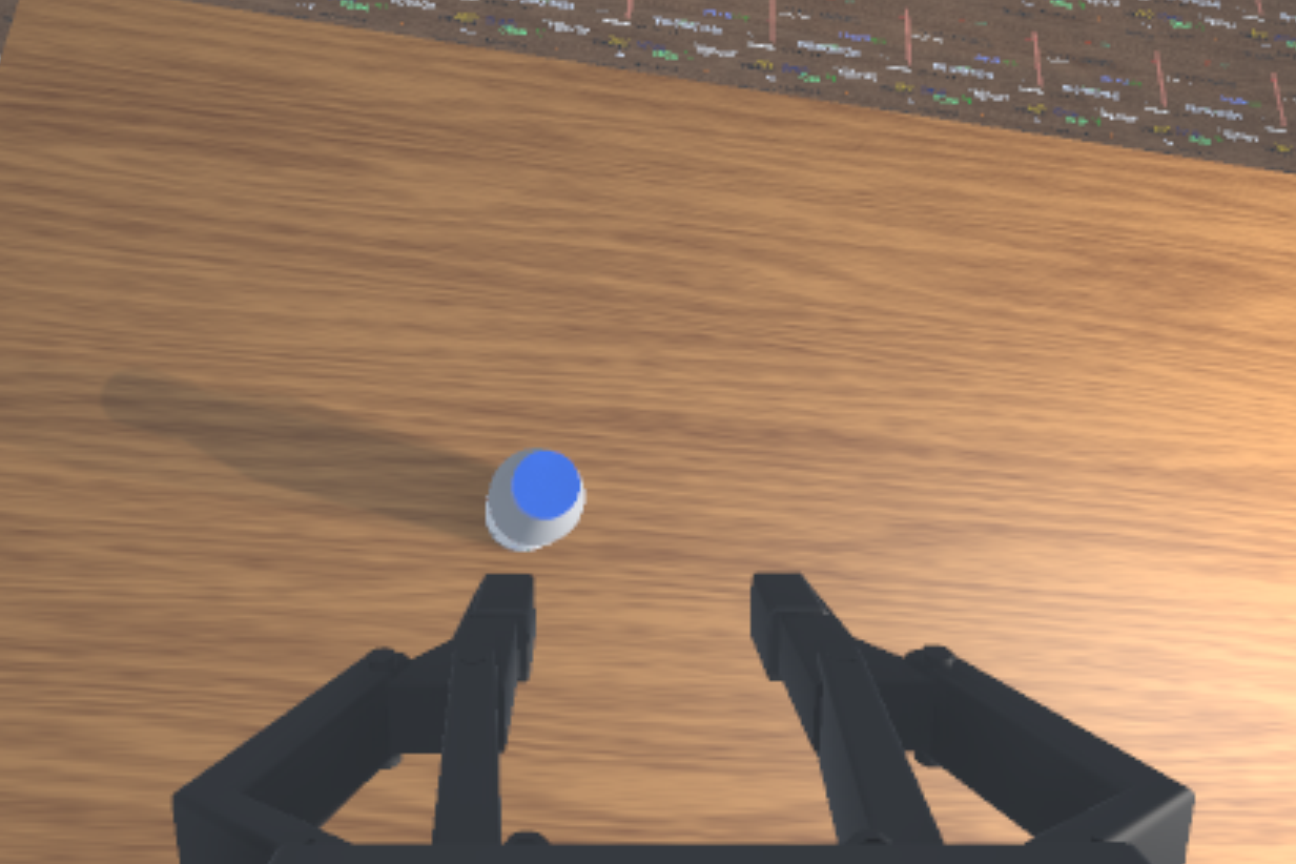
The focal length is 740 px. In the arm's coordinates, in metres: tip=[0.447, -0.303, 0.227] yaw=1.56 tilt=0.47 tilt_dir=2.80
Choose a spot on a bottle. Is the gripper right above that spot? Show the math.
Bottle: pixel (537, 496)
Where the gripper would land: (527, 587)
Error right in the image ~ -0.007 m
Error up in the image ~ 0.040 m
Image right, in the arm's axes = (cos(yaw), sin(yaw)) = (cos(1.56), sin(1.56)) = (0.011, 1.000)
Image up, in the arm's axes = (-sin(yaw), cos(yaw)) = (-1.000, 0.011)
Move = error right * image right + error up * image up = -0.007 * (0.011, 1.000) + 0.040 * (-1.000, 0.011) = (-0.040, -0.007) m
Target = tip + move = (0.447, -0.303) + (-0.040, -0.007) = (0.407, -0.310) m
Distance to move = sqrt((-0.040)**2 + (-0.007)**2) = 0.041 m
Lined up (within 0.02 m)? 0.041 >= 0.02, so no
